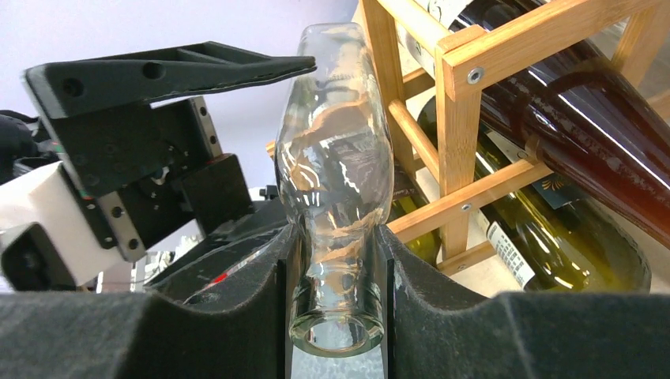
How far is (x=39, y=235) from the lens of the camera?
0.493 feet

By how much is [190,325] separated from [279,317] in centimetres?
4.6

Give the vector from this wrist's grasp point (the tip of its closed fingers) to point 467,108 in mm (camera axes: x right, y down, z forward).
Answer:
(62, -57, 14)

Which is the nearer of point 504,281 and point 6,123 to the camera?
point 6,123

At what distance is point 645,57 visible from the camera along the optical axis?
0.583 feet

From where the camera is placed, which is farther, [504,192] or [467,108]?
[504,192]

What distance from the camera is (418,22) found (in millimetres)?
163

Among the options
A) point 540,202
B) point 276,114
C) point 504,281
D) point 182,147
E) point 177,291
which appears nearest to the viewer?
point 177,291

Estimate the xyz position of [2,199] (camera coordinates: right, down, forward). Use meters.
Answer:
(-0.146, 0.002, 0.146)

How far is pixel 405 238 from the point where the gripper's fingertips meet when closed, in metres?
0.09

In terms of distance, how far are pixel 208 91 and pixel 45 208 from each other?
3.61 inches

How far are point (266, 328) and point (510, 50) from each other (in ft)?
0.44

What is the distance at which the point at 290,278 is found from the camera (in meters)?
0.10

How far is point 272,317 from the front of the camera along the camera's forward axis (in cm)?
8.0

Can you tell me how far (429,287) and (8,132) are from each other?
23.8 centimetres

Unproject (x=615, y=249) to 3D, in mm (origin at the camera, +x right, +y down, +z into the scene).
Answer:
(165, 32, 204)

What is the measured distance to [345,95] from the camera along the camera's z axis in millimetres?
168

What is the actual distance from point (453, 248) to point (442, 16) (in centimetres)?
17.0

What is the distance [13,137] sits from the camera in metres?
0.19

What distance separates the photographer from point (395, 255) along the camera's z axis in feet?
0.34

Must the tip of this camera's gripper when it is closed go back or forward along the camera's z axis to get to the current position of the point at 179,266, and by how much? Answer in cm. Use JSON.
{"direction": "forward", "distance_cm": 4.3}

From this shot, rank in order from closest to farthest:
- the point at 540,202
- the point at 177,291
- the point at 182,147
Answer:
1. the point at 177,291
2. the point at 182,147
3. the point at 540,202

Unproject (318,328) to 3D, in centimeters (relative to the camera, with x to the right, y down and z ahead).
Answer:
(-0.8, 4.4, 11.3)

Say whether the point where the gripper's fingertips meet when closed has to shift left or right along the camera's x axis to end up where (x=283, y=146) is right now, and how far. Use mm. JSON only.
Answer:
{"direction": "left", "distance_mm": 24}

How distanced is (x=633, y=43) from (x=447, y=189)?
0.380 ft

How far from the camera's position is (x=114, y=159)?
17.0cm

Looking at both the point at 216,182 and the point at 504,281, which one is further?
the point at 504,281
